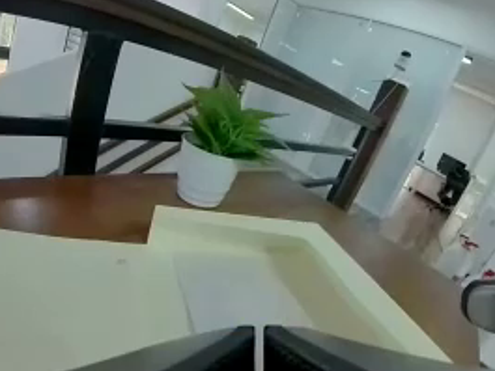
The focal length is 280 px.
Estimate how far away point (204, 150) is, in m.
0.428
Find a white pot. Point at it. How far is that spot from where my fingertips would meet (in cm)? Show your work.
Where the fingertips would meet: pixel (276, 323), depth ≈ 11.0 cm
White pot: pixel (204, 176), depth ≈ 42.1 cm
Forward = object depth - fingertip depth = 42.1 - 11.0 = 31.1 cm
Right of the fingertips ≈ -8.7 cm
Down from the fingertips ≈ -8.1 cm
Distance = sqrt(forward^2 + right^2 + down^2) = sqrt(31.1^2 + (-8.7)^2 + (-8.1)^2) = 33.3 cm
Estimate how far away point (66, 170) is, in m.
0.441
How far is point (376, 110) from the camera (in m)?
1.628
